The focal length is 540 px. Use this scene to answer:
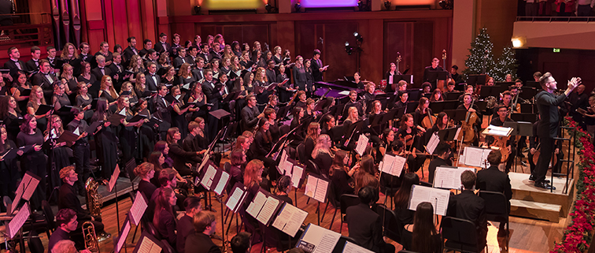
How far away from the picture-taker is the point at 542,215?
745cm

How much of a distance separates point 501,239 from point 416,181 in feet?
5.95

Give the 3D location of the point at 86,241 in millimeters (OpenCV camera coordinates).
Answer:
(-2322, 1263, 5882)

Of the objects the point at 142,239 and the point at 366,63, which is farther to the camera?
the point at 366,63

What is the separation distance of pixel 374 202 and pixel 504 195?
67.2 inches

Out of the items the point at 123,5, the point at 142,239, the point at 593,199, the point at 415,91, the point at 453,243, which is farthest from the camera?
the point at 123,5

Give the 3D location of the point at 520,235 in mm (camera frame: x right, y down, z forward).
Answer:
(2878, 1402, 7015)

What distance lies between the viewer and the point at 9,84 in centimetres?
918

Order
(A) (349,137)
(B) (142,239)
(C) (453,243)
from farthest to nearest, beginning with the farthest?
(A) (349,137), (C) (453,243), (B) (142,239)

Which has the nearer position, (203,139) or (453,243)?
(453,243)

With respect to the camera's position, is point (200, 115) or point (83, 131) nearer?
point (83, 131)

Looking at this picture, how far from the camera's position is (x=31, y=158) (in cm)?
715

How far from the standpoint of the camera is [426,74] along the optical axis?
13.5 metres

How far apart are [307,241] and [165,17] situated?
14540mm

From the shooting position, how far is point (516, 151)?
30.6 ft

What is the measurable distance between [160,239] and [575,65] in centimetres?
1411

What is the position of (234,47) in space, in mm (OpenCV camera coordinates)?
(-1556, -1954, 13429)

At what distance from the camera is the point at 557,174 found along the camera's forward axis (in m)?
8.38

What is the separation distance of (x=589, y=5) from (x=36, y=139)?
44.0 feet

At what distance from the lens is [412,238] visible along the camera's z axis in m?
4.89

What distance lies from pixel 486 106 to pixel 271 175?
15.9 ft

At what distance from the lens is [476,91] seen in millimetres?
13805

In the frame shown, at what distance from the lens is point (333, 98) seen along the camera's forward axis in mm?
10453
